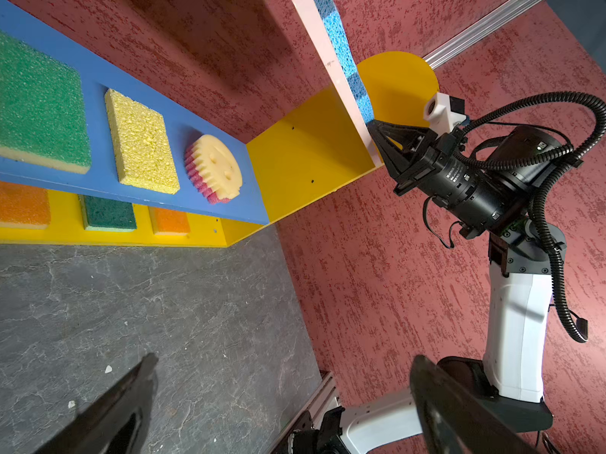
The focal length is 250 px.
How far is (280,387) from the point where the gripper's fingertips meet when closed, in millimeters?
610

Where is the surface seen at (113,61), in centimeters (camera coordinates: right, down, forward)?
(-36.3, -29.6, 45.8)

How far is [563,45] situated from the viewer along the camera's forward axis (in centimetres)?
70.0

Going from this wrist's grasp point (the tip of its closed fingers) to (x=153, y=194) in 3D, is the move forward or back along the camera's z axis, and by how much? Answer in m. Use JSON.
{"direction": "forward", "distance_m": 0.226}

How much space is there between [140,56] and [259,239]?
507 mm

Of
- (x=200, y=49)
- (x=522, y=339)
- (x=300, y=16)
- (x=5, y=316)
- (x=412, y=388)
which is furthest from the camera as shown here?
(x=200, y=49)

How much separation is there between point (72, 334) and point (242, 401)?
1.065 feet

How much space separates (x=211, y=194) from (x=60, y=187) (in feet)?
0.648

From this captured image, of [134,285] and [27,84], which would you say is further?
[134,285]

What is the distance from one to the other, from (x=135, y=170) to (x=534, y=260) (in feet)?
1.646

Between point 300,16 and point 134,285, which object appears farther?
point 134,285

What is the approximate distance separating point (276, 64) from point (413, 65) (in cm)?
30.5

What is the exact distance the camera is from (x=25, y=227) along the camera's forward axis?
0.283m

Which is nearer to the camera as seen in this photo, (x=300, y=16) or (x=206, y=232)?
(x=300, y=16)

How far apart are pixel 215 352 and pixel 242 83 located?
0.575 meters

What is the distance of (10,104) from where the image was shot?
19.8cm

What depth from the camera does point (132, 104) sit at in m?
0.325

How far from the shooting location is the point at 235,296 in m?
0.599

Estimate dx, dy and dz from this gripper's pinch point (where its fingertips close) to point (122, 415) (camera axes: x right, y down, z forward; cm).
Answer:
(-4.5, 0.2, -2.2)

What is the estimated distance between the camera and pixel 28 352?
264 millimetres

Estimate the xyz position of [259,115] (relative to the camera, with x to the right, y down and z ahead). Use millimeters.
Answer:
(-131, -307, 742)

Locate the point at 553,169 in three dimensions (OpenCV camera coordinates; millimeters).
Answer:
(303, -66, 336)

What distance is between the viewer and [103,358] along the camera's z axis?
1.061ft

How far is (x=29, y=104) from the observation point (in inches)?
8.32

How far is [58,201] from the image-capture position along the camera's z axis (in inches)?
13.00

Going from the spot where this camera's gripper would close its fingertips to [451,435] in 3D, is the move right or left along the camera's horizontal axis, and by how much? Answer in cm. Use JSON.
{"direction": "right", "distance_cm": 5.4}

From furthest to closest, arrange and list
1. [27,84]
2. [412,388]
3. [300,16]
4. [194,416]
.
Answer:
[194,416], [27,84], [300,16], [412,388]
